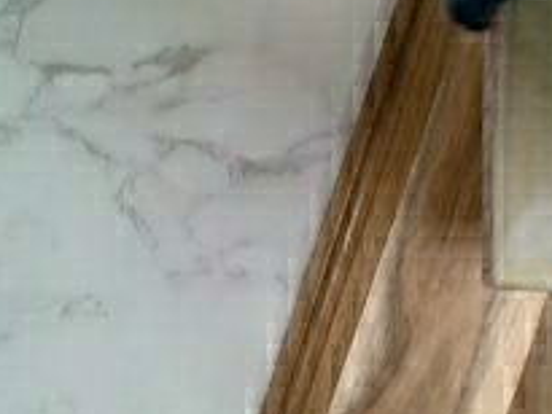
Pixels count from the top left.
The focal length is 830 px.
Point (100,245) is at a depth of 37.3 centimeters.
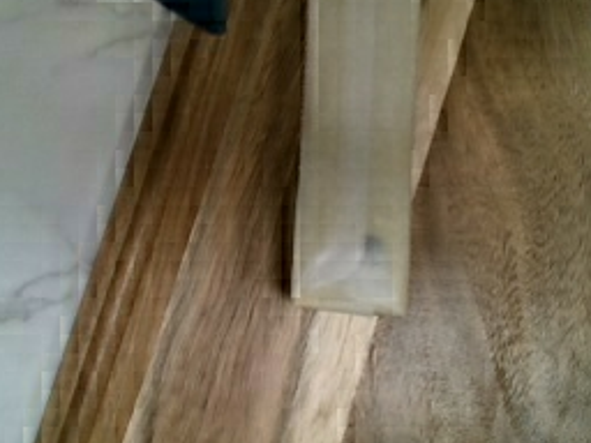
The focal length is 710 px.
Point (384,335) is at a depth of 22.0 centimeters.
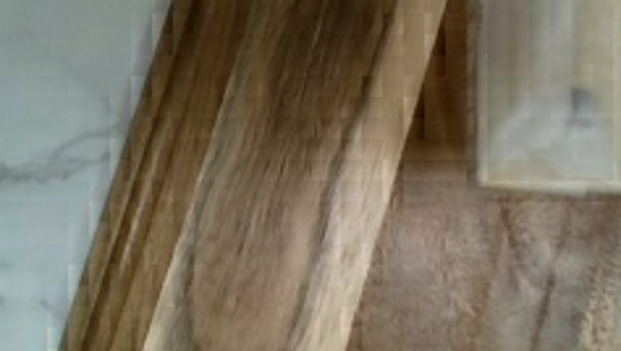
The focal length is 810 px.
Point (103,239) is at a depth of 28.1 centimeters.
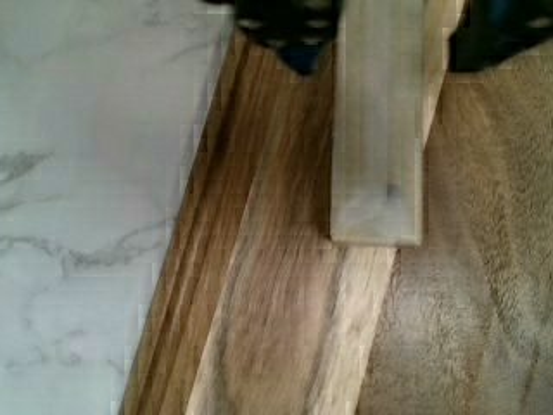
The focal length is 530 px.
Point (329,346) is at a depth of 21.3 centimeters.
